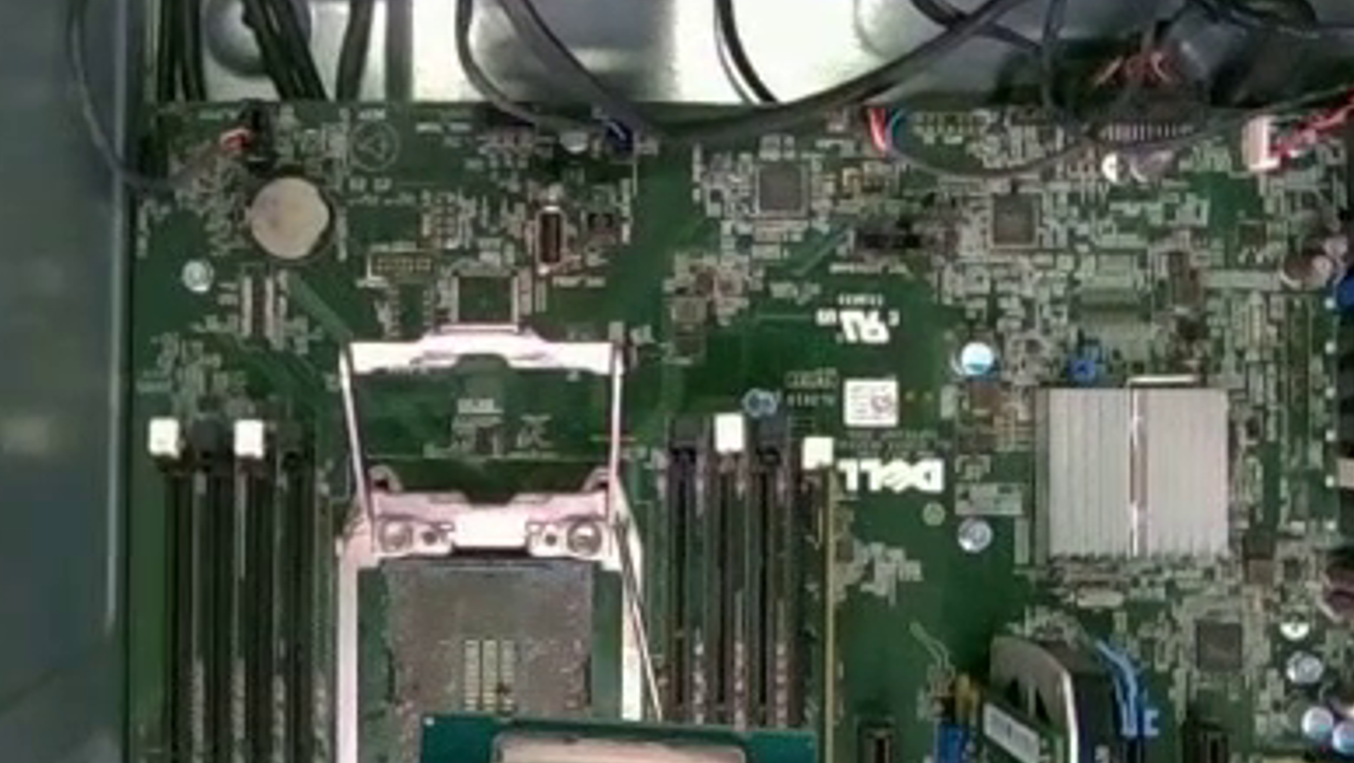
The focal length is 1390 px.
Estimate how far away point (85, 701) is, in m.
0.321
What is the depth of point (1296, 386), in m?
0.345
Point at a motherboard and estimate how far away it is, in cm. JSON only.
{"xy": [834, 439], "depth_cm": 34.6}
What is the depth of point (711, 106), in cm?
34.7
